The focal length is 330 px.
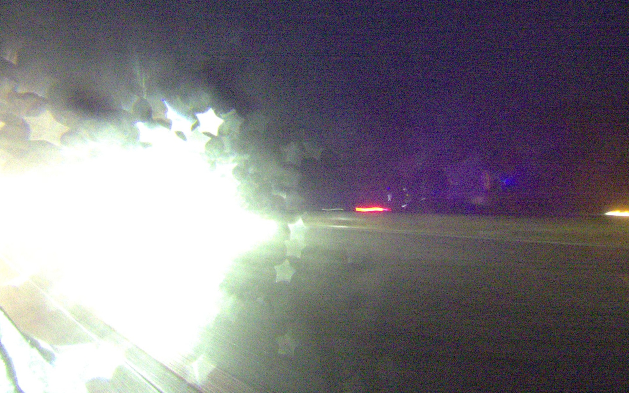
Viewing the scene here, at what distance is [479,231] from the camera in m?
12.5

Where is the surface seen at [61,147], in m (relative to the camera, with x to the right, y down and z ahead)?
(-2.63, -0.49, 3.46)

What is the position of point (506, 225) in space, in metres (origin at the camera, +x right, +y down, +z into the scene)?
(7.25, 1.07, 12.04)

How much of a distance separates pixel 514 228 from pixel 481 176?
63.9m

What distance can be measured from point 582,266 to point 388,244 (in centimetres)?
476

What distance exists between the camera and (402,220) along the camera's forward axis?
14765 mm

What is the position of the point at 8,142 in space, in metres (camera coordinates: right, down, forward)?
(-3.19, -0.55, 3.47)

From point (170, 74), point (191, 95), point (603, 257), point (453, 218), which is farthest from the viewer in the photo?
point (453, 218)

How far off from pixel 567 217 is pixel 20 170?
13870 mm

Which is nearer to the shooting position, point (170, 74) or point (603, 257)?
point (170, 74)

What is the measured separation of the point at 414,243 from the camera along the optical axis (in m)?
10.4

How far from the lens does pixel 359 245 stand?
10.2m

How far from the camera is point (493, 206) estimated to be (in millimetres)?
12370

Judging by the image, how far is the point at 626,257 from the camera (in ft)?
25.1

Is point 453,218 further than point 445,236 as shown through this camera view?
Yes

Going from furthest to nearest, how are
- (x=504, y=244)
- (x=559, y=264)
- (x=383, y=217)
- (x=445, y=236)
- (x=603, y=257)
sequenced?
(x=383, y=217) > (x=445, y=236) > (x=504, y=244) > (x=603, y=257) > (x=559, y=264)

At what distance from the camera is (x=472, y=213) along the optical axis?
12787mm

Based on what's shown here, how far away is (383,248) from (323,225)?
26.6 feet

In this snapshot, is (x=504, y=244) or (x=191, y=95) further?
(x=504, y=244)

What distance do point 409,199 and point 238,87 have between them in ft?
226

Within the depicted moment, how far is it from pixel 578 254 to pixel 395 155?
63.9 m

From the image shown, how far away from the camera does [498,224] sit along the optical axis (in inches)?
480

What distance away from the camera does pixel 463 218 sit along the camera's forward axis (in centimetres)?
1304
